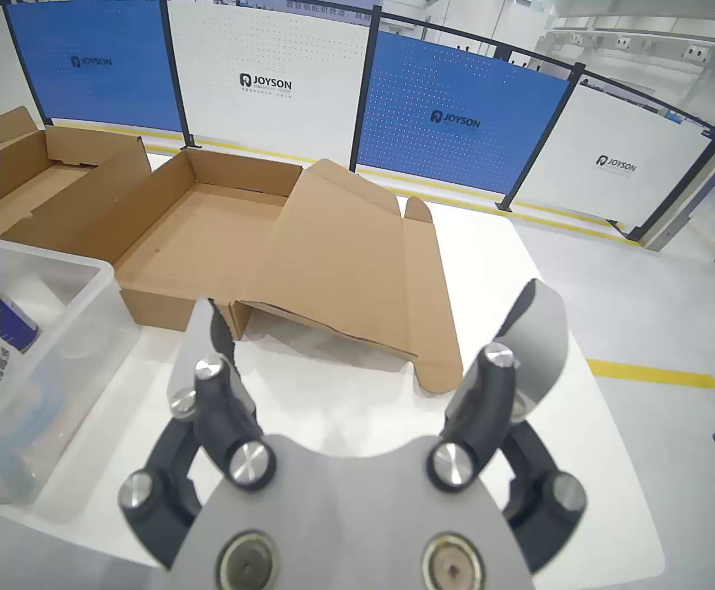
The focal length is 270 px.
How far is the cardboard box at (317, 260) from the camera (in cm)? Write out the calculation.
True size ≈ 48.0 cm
Edges: (104, 211), (446, 291)
Size in the image = sqrt((446 - 104)^2 + (291 - 211)^2) = 351 px
Distance = focal length * true size / size in the image = 270 * 48.0 / 351 = 36.9 cm
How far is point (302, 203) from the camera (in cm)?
39.7
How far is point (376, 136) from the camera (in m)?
2.198
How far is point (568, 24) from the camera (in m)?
2.050
